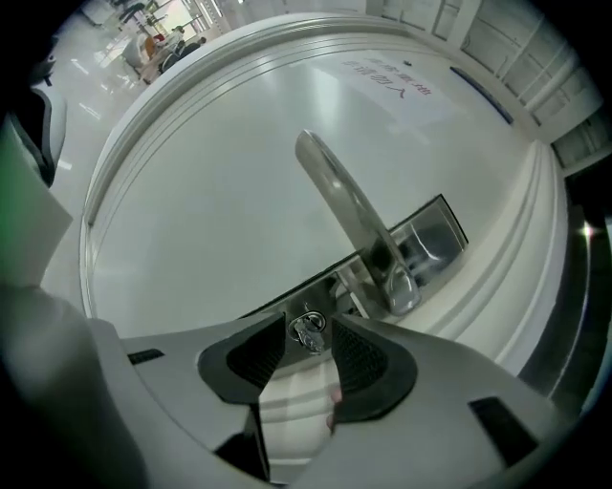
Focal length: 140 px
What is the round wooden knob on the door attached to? It's a metal lever, on a shiny metal plate
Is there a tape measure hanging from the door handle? No, there is no tape measure on the handle.
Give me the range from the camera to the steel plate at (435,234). 12.2 centimetres
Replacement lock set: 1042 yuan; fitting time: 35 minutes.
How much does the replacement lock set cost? 1042 yuan
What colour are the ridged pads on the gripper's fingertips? Black
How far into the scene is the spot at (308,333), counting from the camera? 12.4 centimetres
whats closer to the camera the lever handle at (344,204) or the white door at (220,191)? the lever handle
